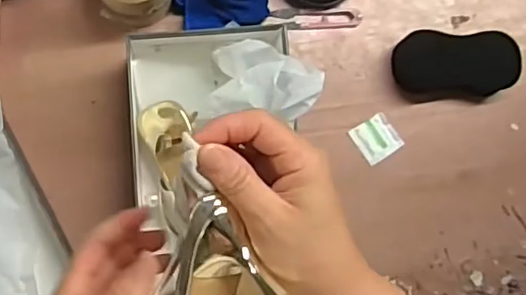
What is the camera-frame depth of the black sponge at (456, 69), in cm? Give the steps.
Edges: (390, 64), (522, 64)
Real size across the view: about 14.2 cm
Size in the image = 522 - 390 = 132 px
Focal length: about 590 px
Distance from the camera = focal length * real size / size in the image = 590 * 14.2 / 132 = 63.5 cm
